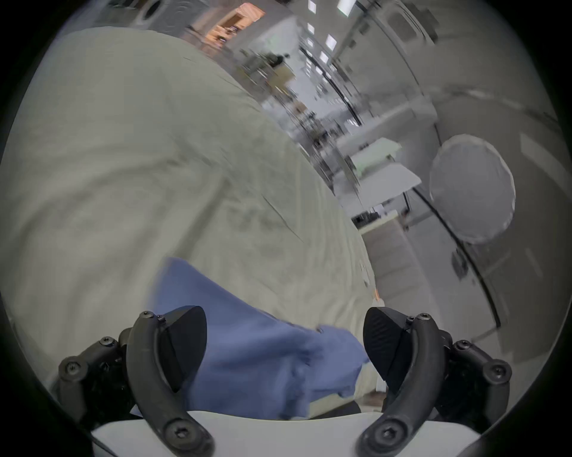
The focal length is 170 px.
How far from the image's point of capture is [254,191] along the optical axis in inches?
13.55

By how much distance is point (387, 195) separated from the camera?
2.713 m

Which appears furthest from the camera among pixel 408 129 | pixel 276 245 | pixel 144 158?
pixel 408 129

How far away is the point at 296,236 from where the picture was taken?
412 mm

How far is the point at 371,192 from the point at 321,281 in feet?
10.750

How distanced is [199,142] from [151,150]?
0.108 meters

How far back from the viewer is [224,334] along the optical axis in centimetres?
15.1

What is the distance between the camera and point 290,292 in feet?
0.953

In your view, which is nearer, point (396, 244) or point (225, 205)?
point (225, 205)

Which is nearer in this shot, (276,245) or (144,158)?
(144,158)

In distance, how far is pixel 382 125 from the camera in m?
4.676

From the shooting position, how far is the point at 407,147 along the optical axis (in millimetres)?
5021

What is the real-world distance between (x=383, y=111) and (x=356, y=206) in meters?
5.659

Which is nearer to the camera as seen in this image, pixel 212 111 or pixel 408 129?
pixel 212 111

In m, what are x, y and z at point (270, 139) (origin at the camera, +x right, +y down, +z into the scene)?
(-0.063, -0.364, 0.626)

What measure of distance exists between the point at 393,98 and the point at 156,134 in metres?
8.533

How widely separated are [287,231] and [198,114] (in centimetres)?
34.0

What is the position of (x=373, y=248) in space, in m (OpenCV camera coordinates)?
(0.675, 0.152, 1.199)

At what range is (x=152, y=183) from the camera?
0.513 feet

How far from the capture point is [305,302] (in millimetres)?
316

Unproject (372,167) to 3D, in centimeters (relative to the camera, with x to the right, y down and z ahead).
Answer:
(223.0, -160.9, 383.7)

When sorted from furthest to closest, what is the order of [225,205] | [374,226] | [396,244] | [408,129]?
[408,129], [374,226], [396,244], [225,205]

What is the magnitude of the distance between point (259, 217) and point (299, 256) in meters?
0.132
